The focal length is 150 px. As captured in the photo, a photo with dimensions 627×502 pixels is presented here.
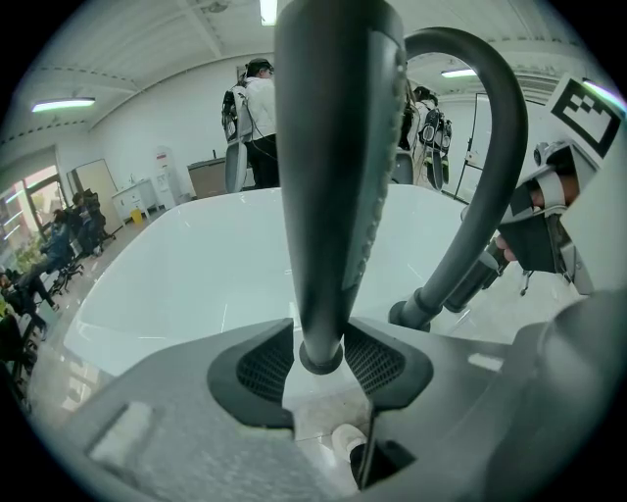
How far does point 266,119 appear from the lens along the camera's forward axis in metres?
0.838

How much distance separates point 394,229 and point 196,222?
1.093m

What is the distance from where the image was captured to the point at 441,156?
3.717ft

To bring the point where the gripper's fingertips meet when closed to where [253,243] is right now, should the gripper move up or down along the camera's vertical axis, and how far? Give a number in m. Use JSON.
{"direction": "up", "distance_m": 0.083}

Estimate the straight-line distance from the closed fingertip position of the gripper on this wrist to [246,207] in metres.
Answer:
0.679

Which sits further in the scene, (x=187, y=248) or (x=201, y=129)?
(x=201, y=129)

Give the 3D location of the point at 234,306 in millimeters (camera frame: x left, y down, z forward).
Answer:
(385, 267, 620)

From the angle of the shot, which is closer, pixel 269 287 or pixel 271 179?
pixel 269 287

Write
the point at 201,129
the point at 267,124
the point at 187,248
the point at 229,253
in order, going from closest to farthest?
the point at 187,248 → the point at 229,253 → the point at 267,124 → the point at 201,129

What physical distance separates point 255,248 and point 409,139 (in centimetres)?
129.7

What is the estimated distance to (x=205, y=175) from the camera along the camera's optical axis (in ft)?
6.547

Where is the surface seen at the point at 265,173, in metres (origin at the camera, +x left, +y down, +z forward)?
(0.417, -0.625, 1.102)

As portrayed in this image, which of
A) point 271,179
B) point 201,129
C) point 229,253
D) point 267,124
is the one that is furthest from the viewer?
point 201,129

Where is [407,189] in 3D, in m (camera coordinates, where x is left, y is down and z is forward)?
(-0.553, -0.368, 0.798)

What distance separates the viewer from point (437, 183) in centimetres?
122.3

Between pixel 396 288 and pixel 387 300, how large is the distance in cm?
9.3

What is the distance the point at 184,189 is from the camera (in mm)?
2347

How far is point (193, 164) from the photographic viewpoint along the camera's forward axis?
1817 mm

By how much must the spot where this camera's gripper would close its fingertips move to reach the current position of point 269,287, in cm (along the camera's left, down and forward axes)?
(24.8, 14.2, 61.4)

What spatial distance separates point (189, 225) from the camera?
1.892ft

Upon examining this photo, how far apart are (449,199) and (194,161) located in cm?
372.2

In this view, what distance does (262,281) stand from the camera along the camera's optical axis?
0.746 m

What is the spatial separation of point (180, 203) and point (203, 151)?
1.089 metres

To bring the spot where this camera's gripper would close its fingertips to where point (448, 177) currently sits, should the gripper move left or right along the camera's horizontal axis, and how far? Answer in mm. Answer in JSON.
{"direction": "right", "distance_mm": 1754}

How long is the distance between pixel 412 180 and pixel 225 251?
4.537 ft

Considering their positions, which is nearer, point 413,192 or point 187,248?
point 187,248

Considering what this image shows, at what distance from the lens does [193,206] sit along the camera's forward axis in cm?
57.1
